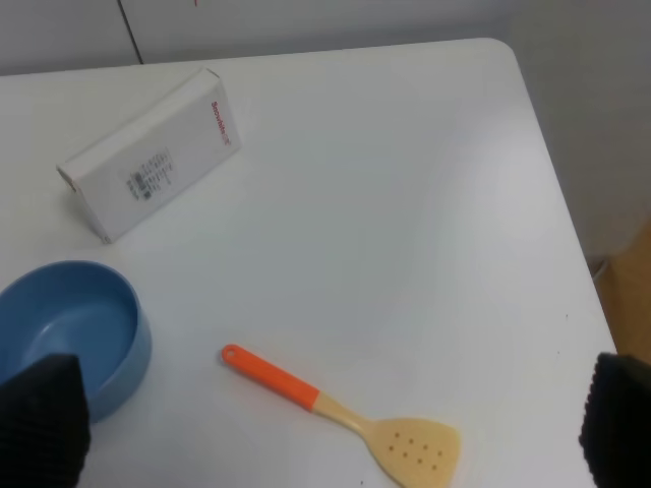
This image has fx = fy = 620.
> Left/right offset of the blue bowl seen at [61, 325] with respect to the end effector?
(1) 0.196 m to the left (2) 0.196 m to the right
(1) 0.196 m to the left
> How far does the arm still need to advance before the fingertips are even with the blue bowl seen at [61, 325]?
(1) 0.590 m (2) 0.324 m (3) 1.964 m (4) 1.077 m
(2) 0.324 m
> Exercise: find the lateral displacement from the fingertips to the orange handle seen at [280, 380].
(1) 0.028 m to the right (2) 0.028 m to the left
(2) 0.028 m to the left
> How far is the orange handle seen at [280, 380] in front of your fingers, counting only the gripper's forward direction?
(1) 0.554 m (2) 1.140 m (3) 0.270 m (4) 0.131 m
(3) 0.270 m
